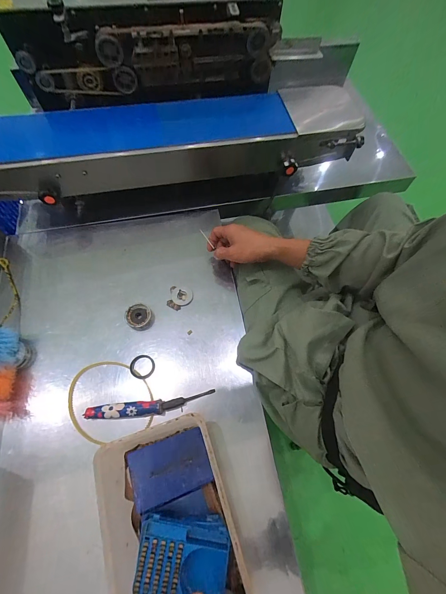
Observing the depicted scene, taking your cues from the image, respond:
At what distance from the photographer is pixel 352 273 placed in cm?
42.2

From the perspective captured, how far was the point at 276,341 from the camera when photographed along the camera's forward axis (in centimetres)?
44.2

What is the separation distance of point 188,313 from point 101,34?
0.552 meters

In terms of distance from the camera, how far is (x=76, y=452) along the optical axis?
1.443 feet

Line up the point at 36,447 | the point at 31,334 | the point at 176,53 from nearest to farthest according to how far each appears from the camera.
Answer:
the point at 36,447 → the point at 31,334 → the point at 176,53

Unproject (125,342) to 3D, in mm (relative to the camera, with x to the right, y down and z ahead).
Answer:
(-180, 85, 491)

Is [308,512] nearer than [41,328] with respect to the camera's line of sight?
No

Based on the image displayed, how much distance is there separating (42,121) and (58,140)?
5.4 cm

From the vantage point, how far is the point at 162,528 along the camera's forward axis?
32.9 centimetres

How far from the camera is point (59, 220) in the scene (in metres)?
0.603

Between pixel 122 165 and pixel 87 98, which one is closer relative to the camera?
pixel 122 165

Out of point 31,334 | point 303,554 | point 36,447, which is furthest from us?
point 303,554

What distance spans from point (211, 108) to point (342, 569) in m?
1.234

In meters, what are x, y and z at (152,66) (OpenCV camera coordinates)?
(-0.147, -0.479, 0.553)

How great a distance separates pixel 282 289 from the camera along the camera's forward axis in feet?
1.637

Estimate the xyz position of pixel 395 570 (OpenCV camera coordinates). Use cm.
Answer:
(47.3, 75.1, 73.1)

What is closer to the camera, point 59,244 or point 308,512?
point 59,244

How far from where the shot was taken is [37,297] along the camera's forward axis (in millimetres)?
515

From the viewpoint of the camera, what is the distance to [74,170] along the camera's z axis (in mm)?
504

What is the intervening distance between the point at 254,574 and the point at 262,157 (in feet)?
2.622

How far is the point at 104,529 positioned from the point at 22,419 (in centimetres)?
23.7

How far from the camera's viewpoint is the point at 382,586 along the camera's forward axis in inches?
28.24

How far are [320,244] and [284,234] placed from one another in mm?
685
